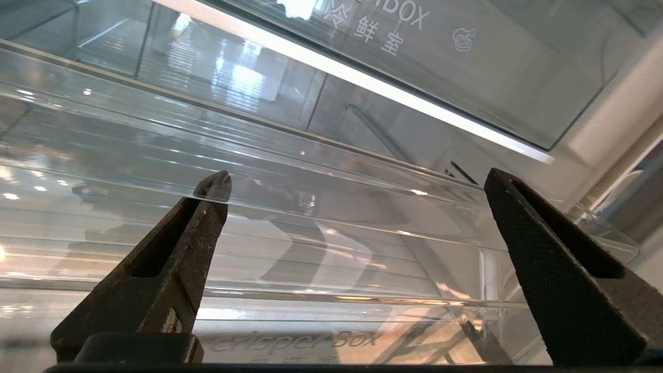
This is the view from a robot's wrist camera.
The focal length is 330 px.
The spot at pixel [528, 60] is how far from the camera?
The depth is 0.233 metres.
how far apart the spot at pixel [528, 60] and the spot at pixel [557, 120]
Straight line: 0.071 metres.
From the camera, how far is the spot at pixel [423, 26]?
Its depth is about 0.198 metres.
